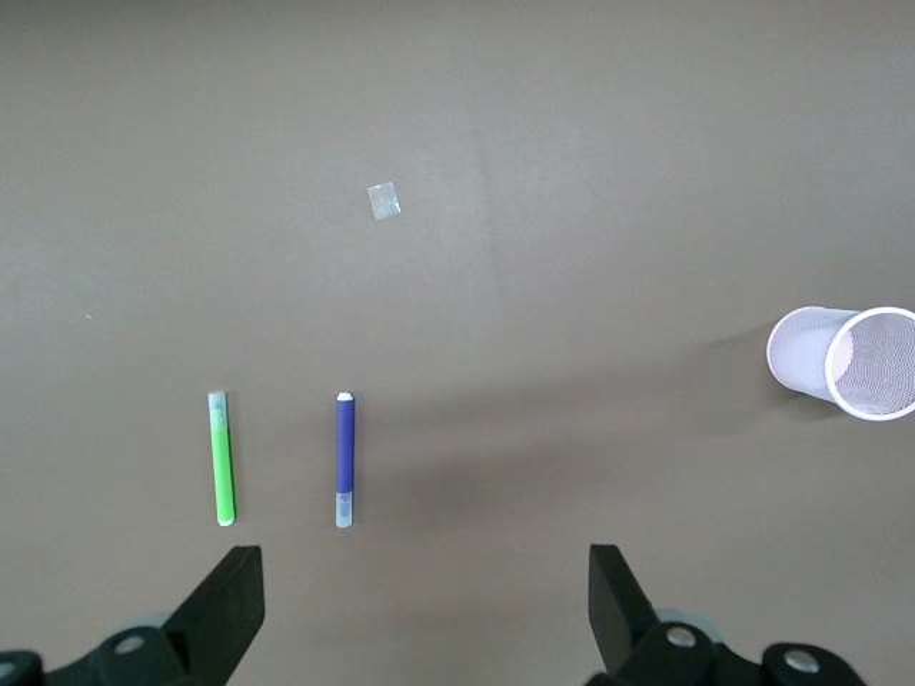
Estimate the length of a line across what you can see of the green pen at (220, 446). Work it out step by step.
Real size ≈ 13.4 cm
Opposite edges: (217, 391), (226, 525)
Size in pixels = sqrt((226 - 217)^2 + (525 - 391)^2) = 134 px
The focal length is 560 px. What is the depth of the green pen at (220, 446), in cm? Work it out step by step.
Depth = focal length * real size / size in pixels = 560 * 13.4 / 134 = 56.0 cm
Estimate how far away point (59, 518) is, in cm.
55.1
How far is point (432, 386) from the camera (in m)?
0.53
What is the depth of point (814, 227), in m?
0.51
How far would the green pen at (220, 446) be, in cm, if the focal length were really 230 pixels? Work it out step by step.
Depth = focal length * real size / size in pixels = 230 * 13.4 / 134 = 23.0 cm
